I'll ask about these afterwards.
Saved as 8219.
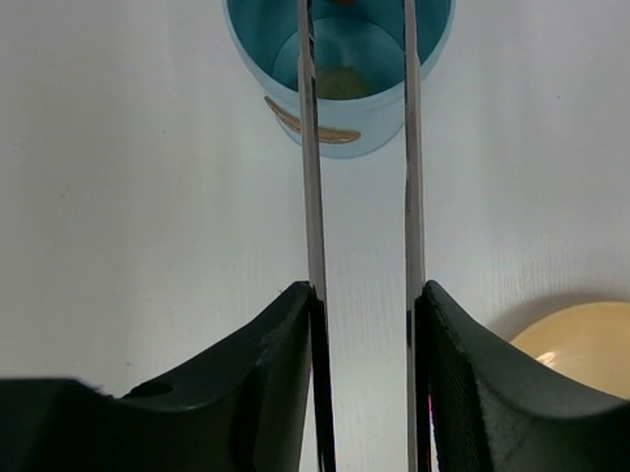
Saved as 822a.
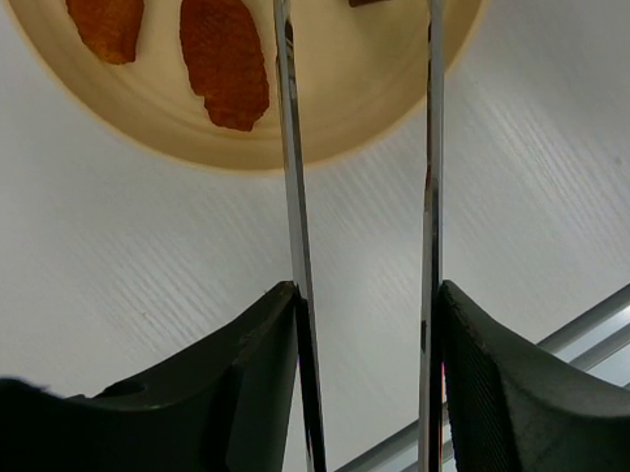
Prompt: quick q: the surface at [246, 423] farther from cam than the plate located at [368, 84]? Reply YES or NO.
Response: NO

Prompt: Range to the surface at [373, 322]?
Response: ~255 mm

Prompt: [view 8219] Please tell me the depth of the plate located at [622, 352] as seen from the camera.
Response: ~353 mm

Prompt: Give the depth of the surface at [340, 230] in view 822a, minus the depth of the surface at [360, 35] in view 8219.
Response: -125 mm

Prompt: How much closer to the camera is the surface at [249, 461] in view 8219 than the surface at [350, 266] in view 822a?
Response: 173 mm

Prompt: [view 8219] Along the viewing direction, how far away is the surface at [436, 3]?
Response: ~230 mm

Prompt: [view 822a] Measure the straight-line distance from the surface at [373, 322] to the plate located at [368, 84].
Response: ~115 mm

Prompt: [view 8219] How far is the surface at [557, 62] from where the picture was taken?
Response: ~364 mm

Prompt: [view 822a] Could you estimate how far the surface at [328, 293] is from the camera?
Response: ~253 mm

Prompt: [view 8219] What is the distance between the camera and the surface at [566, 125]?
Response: ~363 mm

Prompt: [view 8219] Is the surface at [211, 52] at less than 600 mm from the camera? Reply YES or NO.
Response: YES

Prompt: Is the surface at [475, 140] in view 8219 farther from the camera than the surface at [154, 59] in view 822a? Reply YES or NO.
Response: YES

